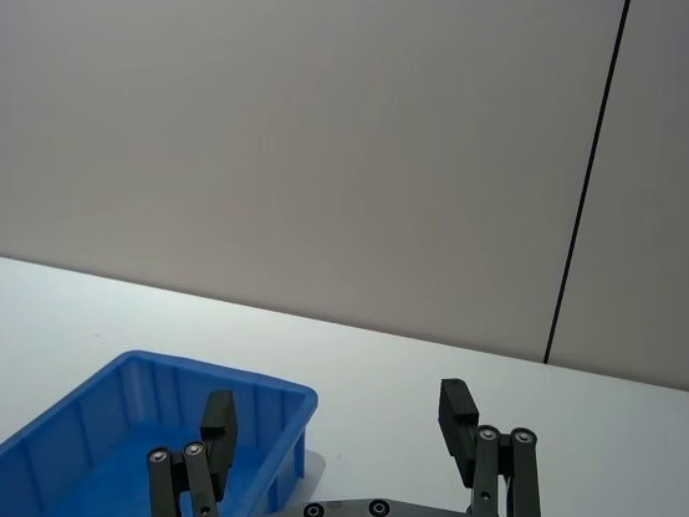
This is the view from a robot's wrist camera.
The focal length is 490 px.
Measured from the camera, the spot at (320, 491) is 14.6 inches away.
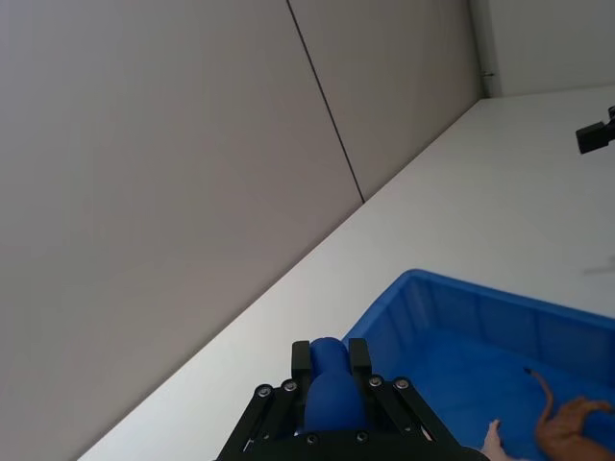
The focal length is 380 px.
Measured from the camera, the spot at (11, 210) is 14.2 inches away.
